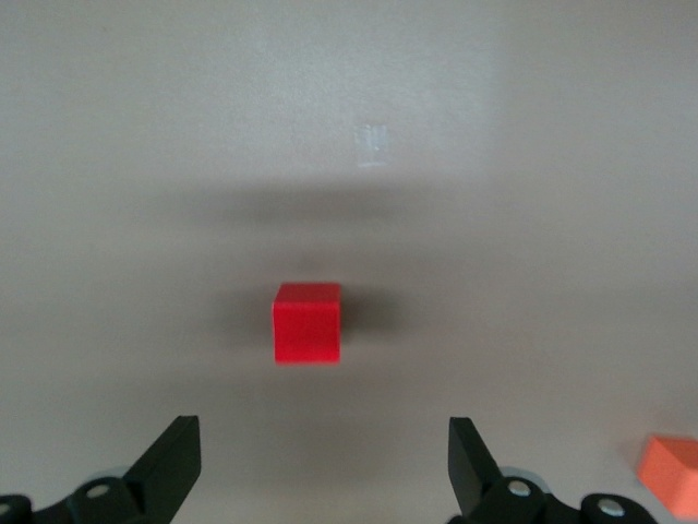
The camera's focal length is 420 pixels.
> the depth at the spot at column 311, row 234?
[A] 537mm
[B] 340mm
B
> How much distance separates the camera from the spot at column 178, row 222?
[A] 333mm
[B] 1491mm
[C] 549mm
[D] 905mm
A
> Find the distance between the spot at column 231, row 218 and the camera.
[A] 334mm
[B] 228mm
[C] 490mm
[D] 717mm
A
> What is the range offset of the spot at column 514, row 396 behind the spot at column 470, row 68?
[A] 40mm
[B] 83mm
B
